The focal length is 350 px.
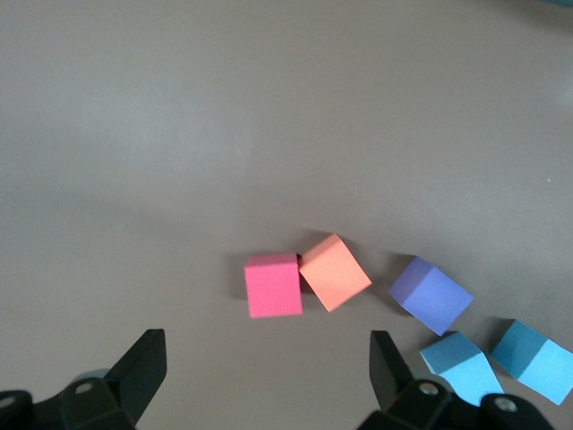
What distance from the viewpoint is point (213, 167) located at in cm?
44.7

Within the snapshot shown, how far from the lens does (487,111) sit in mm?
435

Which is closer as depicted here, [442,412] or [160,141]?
[442,412]

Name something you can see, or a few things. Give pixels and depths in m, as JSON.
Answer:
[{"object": "red cube", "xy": [273, 285], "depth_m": 0.397}]

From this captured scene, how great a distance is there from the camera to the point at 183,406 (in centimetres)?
47.9

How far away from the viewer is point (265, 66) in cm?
43.4

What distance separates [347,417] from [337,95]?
0.432 meters

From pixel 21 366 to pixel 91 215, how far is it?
0.237m

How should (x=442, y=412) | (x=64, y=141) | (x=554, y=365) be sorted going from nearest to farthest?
(x=442, y=412)
(x=554, y=365)
(x=64, y=141)

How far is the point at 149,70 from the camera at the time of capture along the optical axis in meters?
0.436

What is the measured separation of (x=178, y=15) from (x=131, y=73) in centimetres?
9.3

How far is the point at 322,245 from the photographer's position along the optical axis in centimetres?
42.8

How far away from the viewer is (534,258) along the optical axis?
1.484ft

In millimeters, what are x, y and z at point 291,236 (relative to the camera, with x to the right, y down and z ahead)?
(3, 22, 454)

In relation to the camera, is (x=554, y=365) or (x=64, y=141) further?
(x=64, y=141)

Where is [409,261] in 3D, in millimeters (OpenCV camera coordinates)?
(158, 56, 455)

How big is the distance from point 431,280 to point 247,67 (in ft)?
1.116

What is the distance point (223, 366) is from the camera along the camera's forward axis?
47.2 cm
